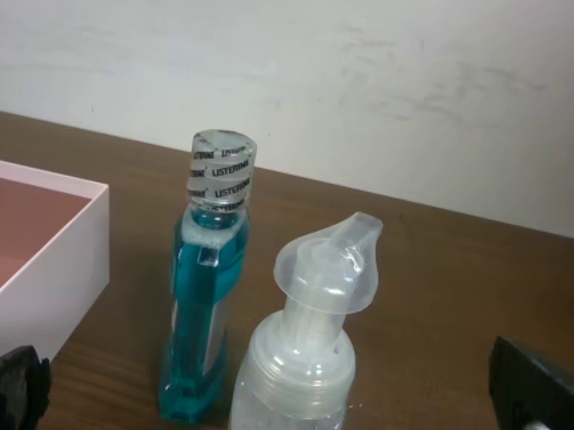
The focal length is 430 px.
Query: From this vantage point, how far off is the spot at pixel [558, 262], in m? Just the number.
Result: 0.57
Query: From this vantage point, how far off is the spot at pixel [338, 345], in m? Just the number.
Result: 0.17
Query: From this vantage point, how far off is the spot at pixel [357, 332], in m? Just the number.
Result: 0.37
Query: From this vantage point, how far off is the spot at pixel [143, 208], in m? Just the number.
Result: 0.47
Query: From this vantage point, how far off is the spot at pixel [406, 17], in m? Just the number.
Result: 0.53
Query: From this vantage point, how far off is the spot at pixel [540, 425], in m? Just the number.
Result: 0.08
